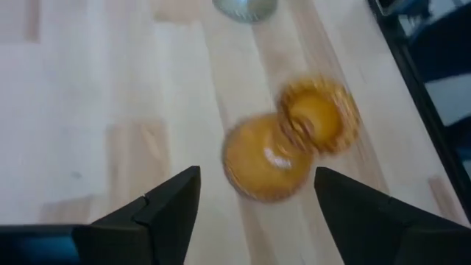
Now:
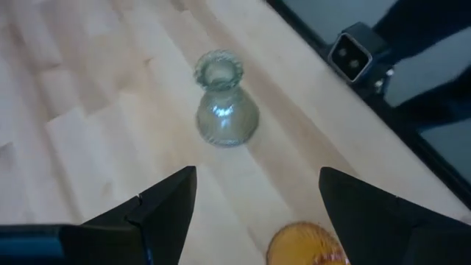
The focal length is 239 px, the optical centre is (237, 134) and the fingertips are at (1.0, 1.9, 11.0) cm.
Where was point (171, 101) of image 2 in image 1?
out of view
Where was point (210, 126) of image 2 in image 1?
out of view
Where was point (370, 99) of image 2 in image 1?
[394, 43]
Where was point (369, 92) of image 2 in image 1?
[397, 34]
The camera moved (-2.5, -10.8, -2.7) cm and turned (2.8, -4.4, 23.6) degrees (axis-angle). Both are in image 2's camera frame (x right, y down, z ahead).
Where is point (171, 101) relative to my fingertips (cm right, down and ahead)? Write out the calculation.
In image 1: out of view, so can't triangulate
Estimated depth ≈ 31.3 cm
Right of the camera = (x - centre x) · depth / focal length = (171 - 237) · 31.3 / 239 = -8.6 cm
Down from the camera = (y - centre y) · depth / focal length = (101 - 134) · 31.3 / 239 = -4.3 cm
Offset = (right, down, depth) - fingertips = (-8.6, -4.3, 31.3) - (1.0, 1.9, 11.0) = (-9.6, -6.2, 20.3) cm
Between the fingers? no
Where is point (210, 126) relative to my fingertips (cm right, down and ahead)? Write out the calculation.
In image 1: out of view, so can't triangulate
Estimated depth ≈ 26.5 cm
Right of the camera = (x - centre x) · depth / focal length = (210 - 237) · 26.5 / 239 = -3.0 cm
Down from the camera = (y - centre y) · depth / focal length = (126 - 134) · 26.5 / 239 = -0.9 cm
Offset = (right, down, depth) - fingertips = (-3.0, -0.9, 26.5) - (1.0, 1.9, 11.0) = (-4.0, -2.8, 15.5) cm
Between the fingers? no
